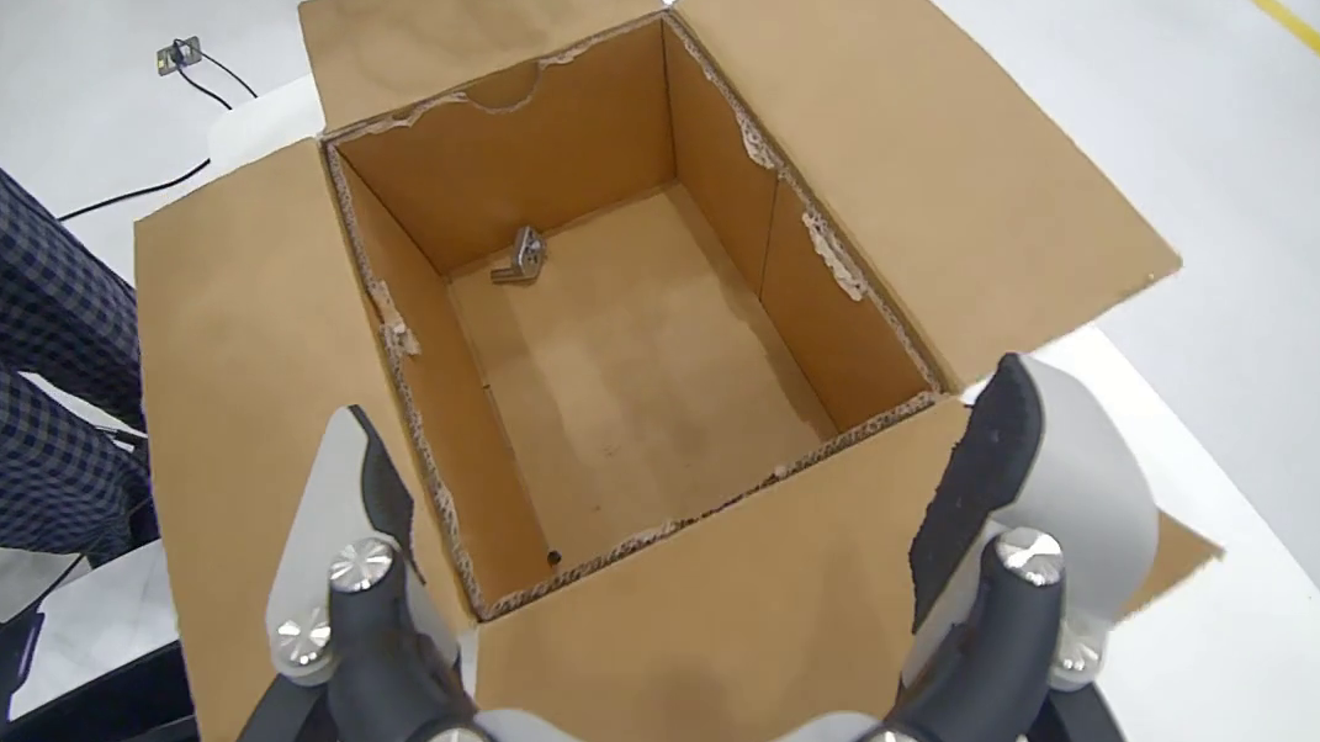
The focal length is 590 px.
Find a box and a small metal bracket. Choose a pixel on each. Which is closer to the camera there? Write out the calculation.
Box: pixel (673, 460), depth ≈ 41.7 cm
Small metal bracket: pixel (525, 260), depth ≈ 46.3 cm
Compare the depths: 41.7 < 46.3
Closer: box
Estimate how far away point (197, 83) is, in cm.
139.9
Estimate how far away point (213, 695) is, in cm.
23.3
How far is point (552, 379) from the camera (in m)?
0.444
